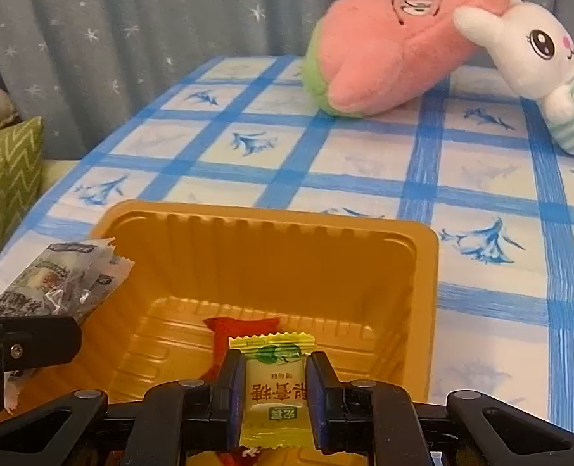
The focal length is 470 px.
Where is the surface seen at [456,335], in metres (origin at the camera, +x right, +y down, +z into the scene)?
(0.107, 0.064, 0.281)

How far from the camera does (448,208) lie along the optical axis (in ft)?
1.222

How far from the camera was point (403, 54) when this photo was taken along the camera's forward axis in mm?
432

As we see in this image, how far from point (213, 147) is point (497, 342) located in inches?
13.60

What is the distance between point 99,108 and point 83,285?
855mm

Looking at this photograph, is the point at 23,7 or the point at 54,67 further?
the point at 54,67

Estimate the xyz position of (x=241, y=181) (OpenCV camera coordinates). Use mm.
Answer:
(-42, -48, 436)

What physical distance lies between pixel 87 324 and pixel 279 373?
182 millimetres

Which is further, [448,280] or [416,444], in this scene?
[448,280]

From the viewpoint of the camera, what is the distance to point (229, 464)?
8.87 inches

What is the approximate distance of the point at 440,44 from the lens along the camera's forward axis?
42.6 cm

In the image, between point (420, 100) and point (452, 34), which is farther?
point (420, 100)

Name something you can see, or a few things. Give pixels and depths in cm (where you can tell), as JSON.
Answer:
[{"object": "red wrapped snack", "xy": [242, 328]}, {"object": "yellow candy", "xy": [274, 391], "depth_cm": 13.1}]

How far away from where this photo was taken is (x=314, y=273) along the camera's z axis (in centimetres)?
28.9

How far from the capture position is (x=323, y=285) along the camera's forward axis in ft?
0.956

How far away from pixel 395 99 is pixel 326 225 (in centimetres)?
25.3

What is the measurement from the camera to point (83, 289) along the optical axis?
188 millimetres

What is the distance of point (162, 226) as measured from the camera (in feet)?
1.006
